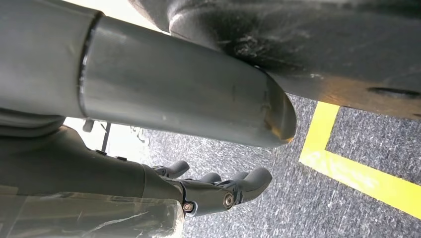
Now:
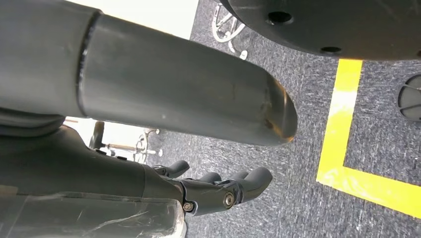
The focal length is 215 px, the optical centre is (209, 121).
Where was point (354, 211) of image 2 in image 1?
[328, 190]
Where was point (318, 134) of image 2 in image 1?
[307, 118]
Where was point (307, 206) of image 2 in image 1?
[288, 183]
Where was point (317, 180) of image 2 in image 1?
[300, 160]
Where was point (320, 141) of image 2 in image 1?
[308, 124]
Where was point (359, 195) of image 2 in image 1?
[334, 177]
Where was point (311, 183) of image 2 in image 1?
[294, 163]
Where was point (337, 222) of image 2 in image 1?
[312, 199]
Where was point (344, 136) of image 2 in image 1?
[330, 122]
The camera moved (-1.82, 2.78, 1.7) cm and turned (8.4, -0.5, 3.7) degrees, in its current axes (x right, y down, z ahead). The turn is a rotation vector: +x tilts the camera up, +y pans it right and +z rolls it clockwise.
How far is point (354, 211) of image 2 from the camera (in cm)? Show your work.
Same point in image 1: (328, 190)
Lens distortion: small
With the camera's turn undone = (328, 190) rotated by (-8.4, 0.5, -3.7) degrees = (343, 219)
Parallax in x = 343 - 354 = -11 px
Pixels from centre = 343 - 209 = 134 px
Depth = (focal length * move right - pixels from centre * move ahead) / parallax = (215 * (-1.82) - 134 * 1.7) / (-11) = (-391.3 - 227.8) / (-11) = -619.1 / (-11) = 56.3 cm
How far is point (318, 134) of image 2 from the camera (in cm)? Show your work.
Same point in image 1: (307, 118)
Lens distortion: small
With the camera's turn undone = (307, 118) rotated by (-8.4, 0.5, -3.7) degrees = (311, 143)
Parallax in y = 143 - 134 = 9 px, too small to triangulate
Depth by eye ~ 65.4 cm
